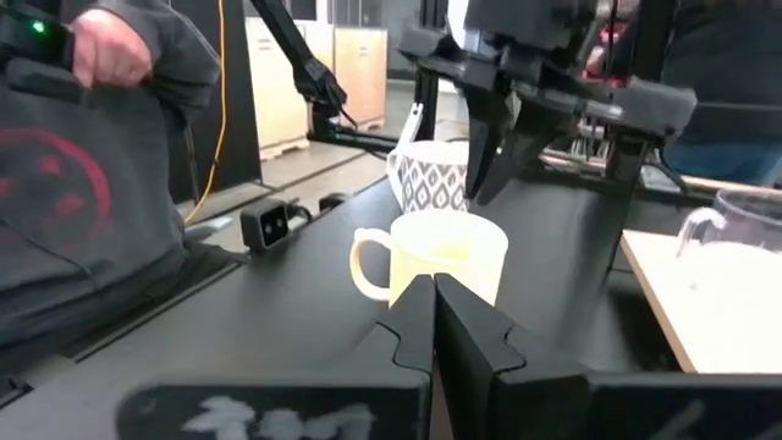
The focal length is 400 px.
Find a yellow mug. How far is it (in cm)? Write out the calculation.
Pixel: (441, 240)
Endpoints: (349, 258), (503, 256)
Apparent span = √((503 - 349)² + (258 - 256)²) = 154 px
Physical span ≈ 12.4 cm
Distance from the camera = focal length × physical span / apparent span = 400 × 12.4 / 154 = 32.2 cm
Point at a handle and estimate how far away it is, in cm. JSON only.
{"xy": [368, 236], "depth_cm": 31.4}
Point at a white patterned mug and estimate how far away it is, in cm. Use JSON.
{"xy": [428, 163], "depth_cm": 41.1}
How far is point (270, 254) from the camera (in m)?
0.438
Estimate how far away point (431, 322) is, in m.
0.075
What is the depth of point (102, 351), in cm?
29.7
